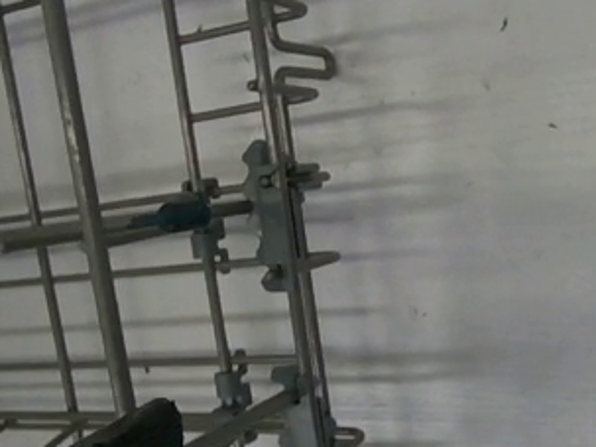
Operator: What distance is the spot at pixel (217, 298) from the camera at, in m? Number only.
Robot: 0.330
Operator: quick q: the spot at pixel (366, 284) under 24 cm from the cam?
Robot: No
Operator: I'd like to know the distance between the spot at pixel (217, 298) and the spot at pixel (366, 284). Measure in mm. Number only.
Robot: 62
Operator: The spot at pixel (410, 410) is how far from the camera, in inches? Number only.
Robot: 12.4
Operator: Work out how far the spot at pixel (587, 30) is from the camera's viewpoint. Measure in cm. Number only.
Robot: 27.0
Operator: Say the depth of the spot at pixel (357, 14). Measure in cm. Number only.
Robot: 31.3
